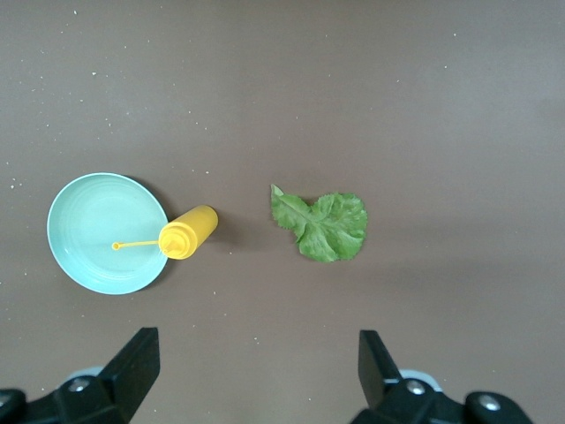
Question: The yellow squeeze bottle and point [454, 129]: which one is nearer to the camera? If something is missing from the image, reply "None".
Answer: The yellow squeeze bottle.

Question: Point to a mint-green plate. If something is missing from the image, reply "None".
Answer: [108, 233]

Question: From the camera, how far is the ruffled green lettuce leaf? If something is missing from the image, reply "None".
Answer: 21.4 in.

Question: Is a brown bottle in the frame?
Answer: No.

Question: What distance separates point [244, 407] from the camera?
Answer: 24.2 in.

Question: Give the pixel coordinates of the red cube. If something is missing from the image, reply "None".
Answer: None

